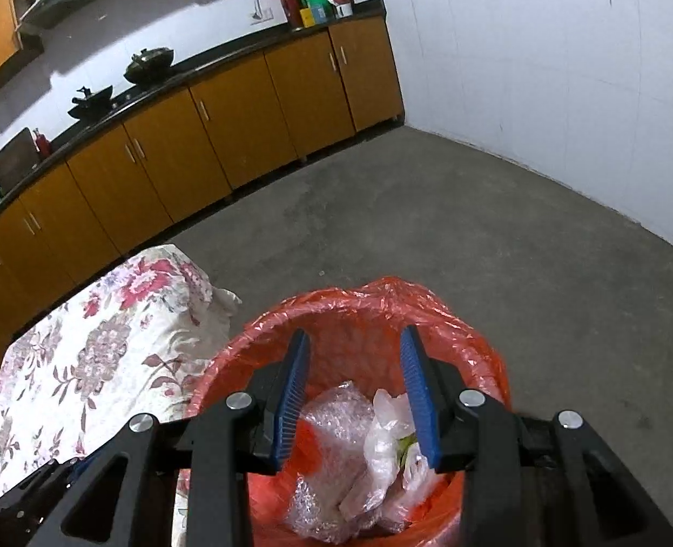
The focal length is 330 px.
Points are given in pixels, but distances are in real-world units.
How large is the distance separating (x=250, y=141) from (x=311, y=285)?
97.0cm

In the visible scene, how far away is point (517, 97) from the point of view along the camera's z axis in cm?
112.3

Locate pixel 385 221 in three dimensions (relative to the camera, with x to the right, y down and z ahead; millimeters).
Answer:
(194, -207, 1307)

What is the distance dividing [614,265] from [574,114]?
1.945 ft

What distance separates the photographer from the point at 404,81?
175.7cm

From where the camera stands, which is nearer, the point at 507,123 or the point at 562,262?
the point at 562,262

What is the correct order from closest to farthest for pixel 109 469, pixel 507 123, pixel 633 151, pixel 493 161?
1. pixel 109 469
2. pixel 633 151
3. pixel 507 123
4. pixel 493 161

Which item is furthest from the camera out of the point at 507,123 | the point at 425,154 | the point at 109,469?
the point at 425,154

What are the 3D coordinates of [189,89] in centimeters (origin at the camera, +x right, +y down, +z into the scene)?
(-74.8, -89.5, 135.6)

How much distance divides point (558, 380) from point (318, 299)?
26.38 inches

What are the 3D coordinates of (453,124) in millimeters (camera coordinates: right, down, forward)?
(632, -810, 1605)

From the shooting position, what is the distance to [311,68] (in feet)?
5.110

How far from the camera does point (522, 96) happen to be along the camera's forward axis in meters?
1.095

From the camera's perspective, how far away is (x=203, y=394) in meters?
0.298

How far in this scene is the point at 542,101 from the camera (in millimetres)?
1017

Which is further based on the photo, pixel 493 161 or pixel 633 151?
pixel 493 161

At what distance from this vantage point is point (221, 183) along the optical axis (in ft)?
5.601

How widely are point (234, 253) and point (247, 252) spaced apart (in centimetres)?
6.8

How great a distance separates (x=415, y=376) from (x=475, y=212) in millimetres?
1231

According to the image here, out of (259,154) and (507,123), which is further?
(259,154)

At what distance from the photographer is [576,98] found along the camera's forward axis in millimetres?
862

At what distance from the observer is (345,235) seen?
1309mm

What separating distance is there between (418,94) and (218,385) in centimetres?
191.4
